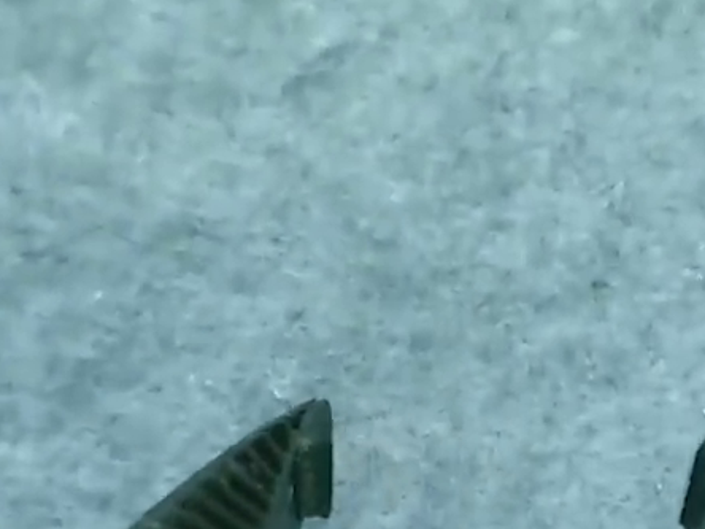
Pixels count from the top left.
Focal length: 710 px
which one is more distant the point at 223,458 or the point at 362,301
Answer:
point at 362,301
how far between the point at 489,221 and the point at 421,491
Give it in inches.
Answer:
2
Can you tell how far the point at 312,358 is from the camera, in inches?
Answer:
5
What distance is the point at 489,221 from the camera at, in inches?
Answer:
5
